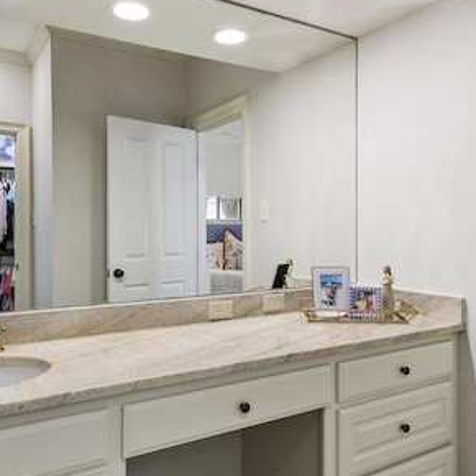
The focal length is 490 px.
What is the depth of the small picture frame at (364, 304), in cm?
196.4
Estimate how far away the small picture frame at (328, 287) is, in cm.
207.8
